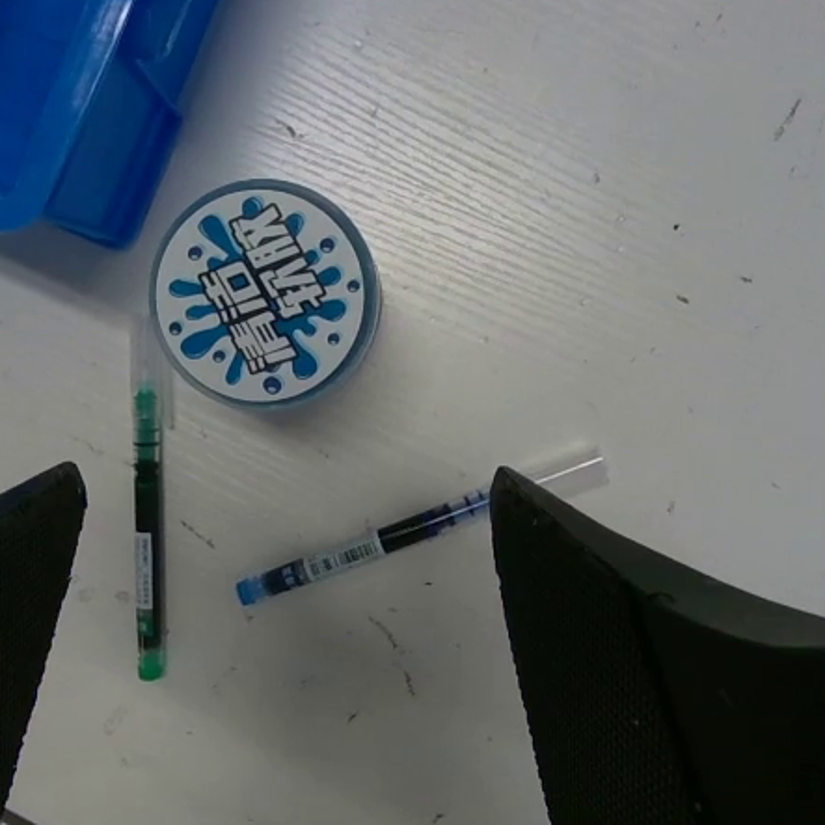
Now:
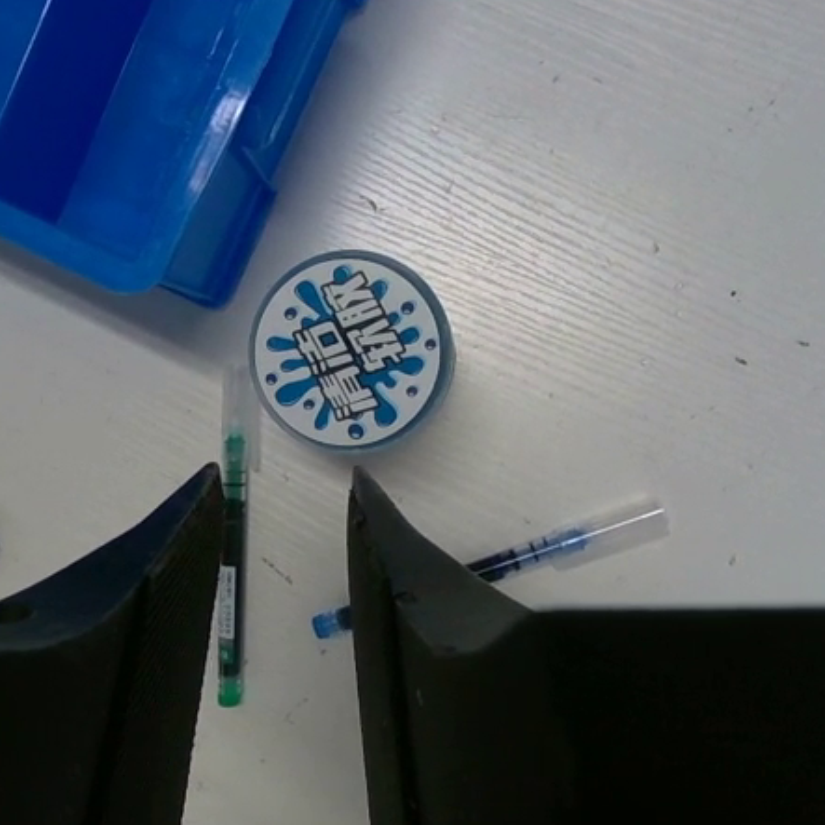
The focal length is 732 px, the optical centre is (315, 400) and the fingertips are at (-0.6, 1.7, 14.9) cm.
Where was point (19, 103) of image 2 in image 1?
out of view
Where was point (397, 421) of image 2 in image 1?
[318, 373]
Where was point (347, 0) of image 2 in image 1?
out of view
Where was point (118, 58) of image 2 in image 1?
out of view
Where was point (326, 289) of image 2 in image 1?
[235, 225]
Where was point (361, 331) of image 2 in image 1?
[275, 272]
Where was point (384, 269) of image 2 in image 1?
[300, 201]
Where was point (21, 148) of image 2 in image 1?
out of view
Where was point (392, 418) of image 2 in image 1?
[312, 369]
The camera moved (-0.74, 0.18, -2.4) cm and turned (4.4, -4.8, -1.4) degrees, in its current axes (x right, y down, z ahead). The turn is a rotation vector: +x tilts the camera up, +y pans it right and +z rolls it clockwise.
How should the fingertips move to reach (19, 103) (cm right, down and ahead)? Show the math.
Same point in image 1: out of view, so can't triangulate
Depth by eye ≈ 26.2 cm
Right of the camera = (x - centre x) · depth / focal length = (19 - 315) · 26.2 / 732 = -10.6 cm
Down from the camera = (y - centre y) · depth / focal length = (103 - 400) · 26.2 / 732 = -10.6 cm
From the fingertips = (right, down, depth) - fingertips = (-10.6, -10.6, 26.2) - (-0.6, 1.7, 14.9) = (-10.0, -12.3, 11.3) cm
Would the fingertips close on that exact spot? no
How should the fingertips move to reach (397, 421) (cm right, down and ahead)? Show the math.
Same point in image 1: (318, 373)
Lens distortion: small
Corrected for the turn = (318, 373) rotated by (-4.4, 4.8, 1.4) degrees = (379, 430)
Disparity in x = 379 - 397 = -18 px
Pixels from centre = 379 - 315 = 64 px
Depth = (focal length · move right - pixels from centre · move ahead) / disparity = (732 · (-0.74) - 64 · (-2.4)) / (-18) = (-541.68 - (-153.6)) / (-18) = -388.08 / (-18) = 21.6 cm
Right of the camera = (x - centre x) · depth / focal length = (397 - 315) · 21.6 / 732 = 2.4 cm
Down from the camera = (y - centre y) · depth / focal length = (421 - 400) · 21.6 / 732 = 0.6 cm
From the fingertips = (right, down, depth) - fingertips = (2.4, 0.6, 21.6) - (-0.6, 1.7, 14.9) = (3.0, -1.1, 6.7) cm
Would the fingertips close on that exact spot? no
